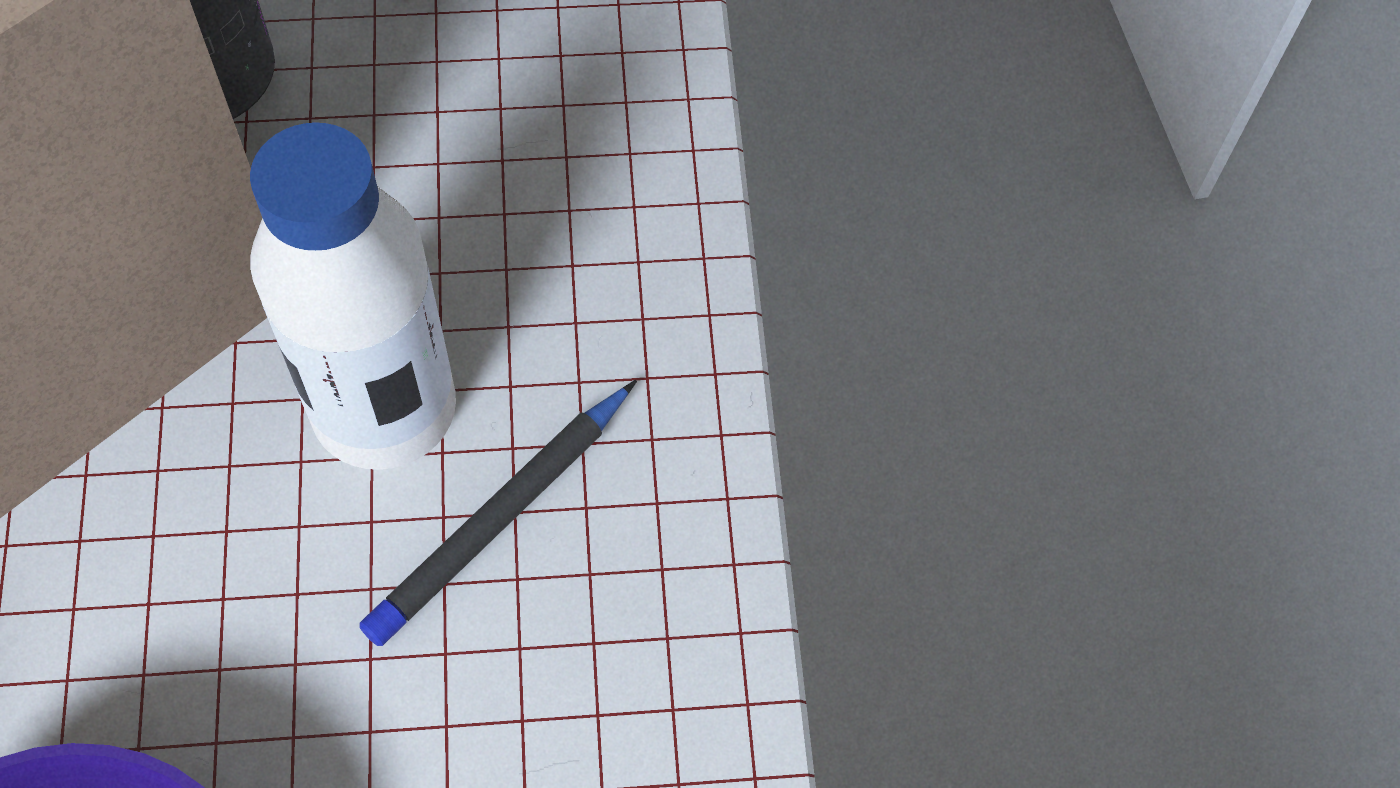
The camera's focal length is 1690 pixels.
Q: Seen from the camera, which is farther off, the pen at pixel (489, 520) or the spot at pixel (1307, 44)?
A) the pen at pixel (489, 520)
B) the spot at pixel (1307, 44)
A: B
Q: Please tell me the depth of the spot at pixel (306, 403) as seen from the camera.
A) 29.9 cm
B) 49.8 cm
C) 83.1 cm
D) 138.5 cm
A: B
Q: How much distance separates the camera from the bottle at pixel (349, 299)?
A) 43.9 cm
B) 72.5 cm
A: A
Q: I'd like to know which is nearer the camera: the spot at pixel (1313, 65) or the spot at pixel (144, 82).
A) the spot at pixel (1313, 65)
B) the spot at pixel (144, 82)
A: B
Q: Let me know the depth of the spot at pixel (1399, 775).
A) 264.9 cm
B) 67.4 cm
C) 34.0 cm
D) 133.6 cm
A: D
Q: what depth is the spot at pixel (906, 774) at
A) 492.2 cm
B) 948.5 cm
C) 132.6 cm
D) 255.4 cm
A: C
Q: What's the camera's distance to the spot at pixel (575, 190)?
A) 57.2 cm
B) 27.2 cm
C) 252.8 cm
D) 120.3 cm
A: A
